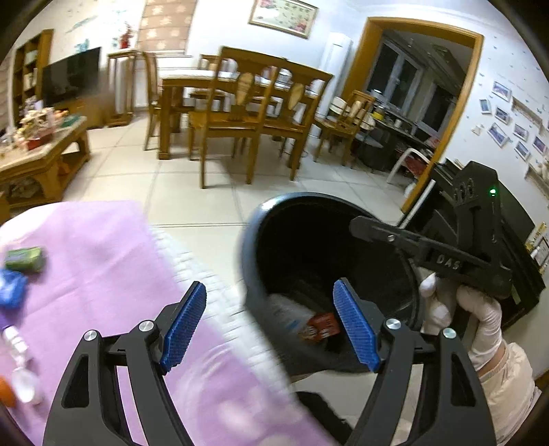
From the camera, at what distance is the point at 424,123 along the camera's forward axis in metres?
3.385

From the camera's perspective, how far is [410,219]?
1.582 metres

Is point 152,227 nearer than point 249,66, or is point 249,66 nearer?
point 152,227

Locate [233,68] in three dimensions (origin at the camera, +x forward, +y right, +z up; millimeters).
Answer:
(2313, -514, 2286)

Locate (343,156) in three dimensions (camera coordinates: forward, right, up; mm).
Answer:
(2518, 960, 972)

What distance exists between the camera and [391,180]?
272.1cm

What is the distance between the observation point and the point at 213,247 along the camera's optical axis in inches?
44.33

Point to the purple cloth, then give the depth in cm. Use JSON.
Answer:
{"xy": [102, 260], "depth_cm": 16.7}

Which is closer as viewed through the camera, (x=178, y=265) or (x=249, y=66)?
(x=178, y=265)

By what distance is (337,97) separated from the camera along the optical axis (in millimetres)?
2492

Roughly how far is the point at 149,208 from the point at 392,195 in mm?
2617

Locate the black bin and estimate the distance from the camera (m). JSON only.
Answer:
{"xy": [329, 212], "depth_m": 0.351}

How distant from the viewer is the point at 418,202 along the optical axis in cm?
149.4

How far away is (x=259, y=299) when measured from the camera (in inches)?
7.34

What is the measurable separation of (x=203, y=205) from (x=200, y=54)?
2.439m

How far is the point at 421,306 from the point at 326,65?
3411 millimetres

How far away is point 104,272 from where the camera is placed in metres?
0.160

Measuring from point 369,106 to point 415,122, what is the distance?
8.966ft
